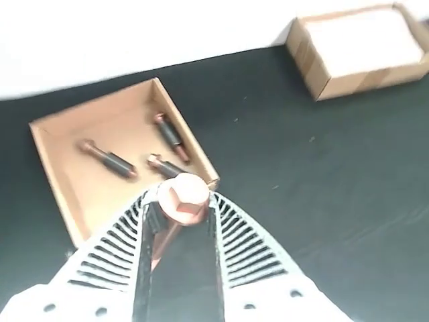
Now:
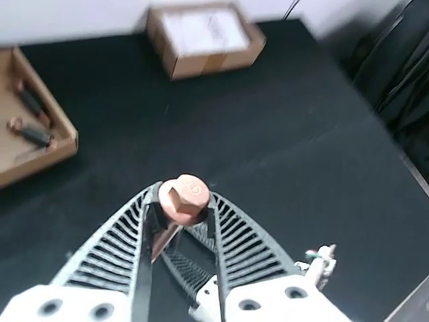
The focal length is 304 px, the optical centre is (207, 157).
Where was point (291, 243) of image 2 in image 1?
out of view
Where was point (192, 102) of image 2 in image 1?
[342, 131]
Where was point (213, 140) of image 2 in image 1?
[372, 183]
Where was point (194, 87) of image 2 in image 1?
[345, 111]
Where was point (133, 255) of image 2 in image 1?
on the gripper
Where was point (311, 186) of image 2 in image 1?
out of view
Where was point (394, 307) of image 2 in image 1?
out of view
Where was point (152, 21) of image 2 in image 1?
[297, 32]
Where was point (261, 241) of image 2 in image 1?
on the gripper
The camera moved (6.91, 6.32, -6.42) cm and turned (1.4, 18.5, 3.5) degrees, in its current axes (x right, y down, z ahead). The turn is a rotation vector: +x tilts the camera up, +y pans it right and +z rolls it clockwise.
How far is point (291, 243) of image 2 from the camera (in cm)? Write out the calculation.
In image 1: out of view, so can't triangulate
Depth by eye ≈ 46.3 cm
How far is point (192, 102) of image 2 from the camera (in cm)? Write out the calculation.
In image 1: (342, 131)
Lens distortion: small
With the camera's turn undone = (342, 131) rotated by (-1.4, -18.5, -3.5) degrees = (234, 136)
Parallax in x = 234 - 192 = 42 px
Pixels from centre = 234 - 207 = 27 px
Depth = (focal length · move right - pixels from centre · move ahead) / parallax = (304 · 6.91 - 27 · (-6.42)) / 42 = (2100.64 - (-173.34)) / 42 = 2273.98 / 42 = 54.1 cm
